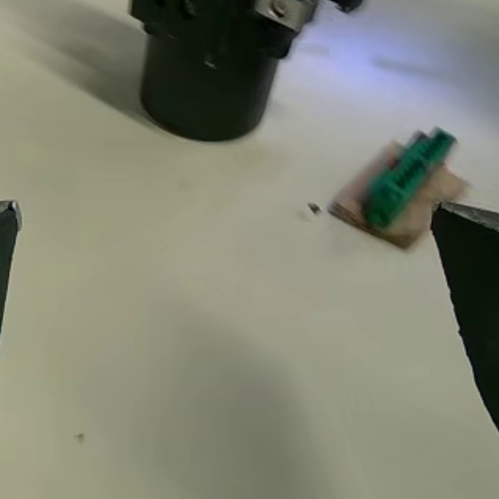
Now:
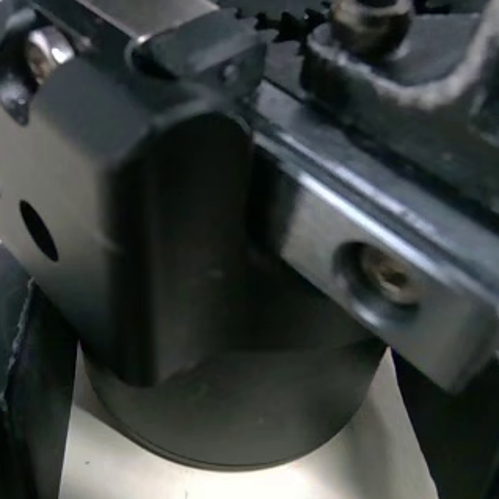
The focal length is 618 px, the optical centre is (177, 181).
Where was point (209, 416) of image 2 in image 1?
[203, 108]
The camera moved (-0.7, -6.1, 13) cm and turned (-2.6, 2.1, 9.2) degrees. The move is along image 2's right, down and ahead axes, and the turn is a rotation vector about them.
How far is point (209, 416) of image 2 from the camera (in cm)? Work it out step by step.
In image 1: (203, 108)
Lens distortion: small
Without the rotation = (203, 108) rotated by (2.6, -2.1, -9.2) degrees = (166, 78)
Parallax in y = 78 - 416 = -338 px
Pixels from centre = 78 - 181 = -103 px
Depth = (focal length · move down - pixels from centre · move ahead) / parallax = (618 · (-6.1) - (-103) · 13) / (-338) = (-3769.8 - (-1339)) / (-338) = -2430.8 / (-338) = 7.2 cm
